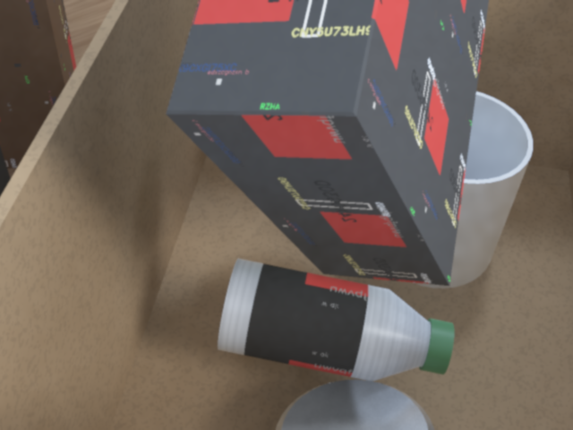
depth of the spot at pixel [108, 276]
Approximately 40.4 centimetres.

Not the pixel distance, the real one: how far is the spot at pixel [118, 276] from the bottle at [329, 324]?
Approximately 11.8 centimetres.

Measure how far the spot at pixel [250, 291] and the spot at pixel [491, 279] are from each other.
Approximately 20.5 centimetres.

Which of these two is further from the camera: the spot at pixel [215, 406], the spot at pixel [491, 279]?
The spot at pixel [491, 279].

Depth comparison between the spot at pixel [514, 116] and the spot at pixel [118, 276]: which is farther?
The spot at pixel [514, 116].

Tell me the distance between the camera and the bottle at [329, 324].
Approximately 41.2 centimetres.

